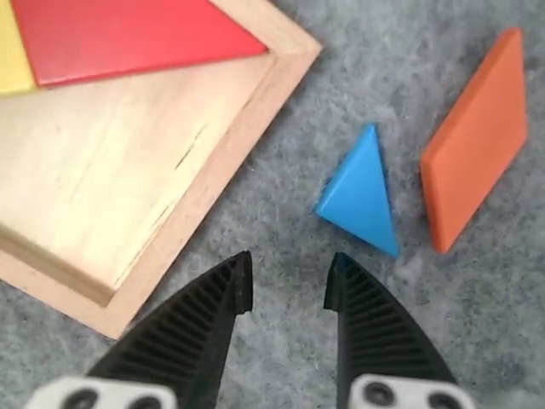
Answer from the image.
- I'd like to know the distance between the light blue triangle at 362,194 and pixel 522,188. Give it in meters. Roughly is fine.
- ~0.06 m
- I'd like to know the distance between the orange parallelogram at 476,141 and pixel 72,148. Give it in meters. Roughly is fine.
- ~0.13 m
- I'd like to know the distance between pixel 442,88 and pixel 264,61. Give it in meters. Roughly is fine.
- ~0.06 m
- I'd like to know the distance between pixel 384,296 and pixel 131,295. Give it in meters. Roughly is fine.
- ~0.09 m
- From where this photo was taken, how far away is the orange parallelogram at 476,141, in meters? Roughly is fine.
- ~0.12 m
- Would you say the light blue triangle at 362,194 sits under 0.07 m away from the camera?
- No
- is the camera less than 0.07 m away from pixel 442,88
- No
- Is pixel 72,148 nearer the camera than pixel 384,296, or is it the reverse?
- Pixel 384,296
